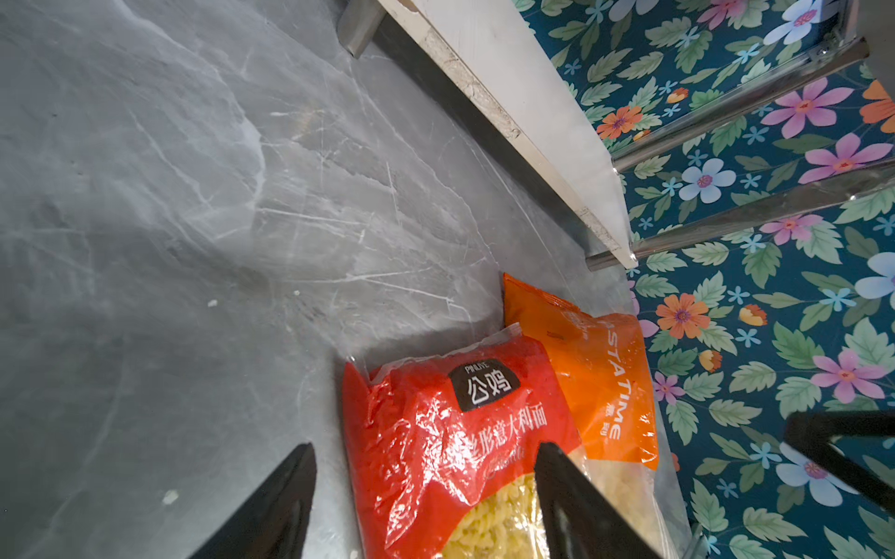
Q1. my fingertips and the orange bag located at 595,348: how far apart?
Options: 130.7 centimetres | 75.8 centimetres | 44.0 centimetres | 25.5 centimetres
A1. 25.5 centimetres

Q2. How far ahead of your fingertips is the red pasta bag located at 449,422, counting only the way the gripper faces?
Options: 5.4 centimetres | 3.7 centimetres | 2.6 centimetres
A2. 5.4 centimetres

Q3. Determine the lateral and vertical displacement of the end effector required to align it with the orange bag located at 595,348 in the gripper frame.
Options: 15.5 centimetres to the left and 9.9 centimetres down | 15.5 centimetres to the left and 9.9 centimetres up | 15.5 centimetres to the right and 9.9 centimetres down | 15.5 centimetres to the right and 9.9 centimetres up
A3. 15.5 centimetres to the right and 9.9 centimetres down

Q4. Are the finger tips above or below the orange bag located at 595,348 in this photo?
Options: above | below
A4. below

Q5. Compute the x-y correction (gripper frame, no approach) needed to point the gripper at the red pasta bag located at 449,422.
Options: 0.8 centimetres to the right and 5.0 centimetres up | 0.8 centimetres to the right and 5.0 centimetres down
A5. 0.8 centimetres to the right and 5.0 centimetres down

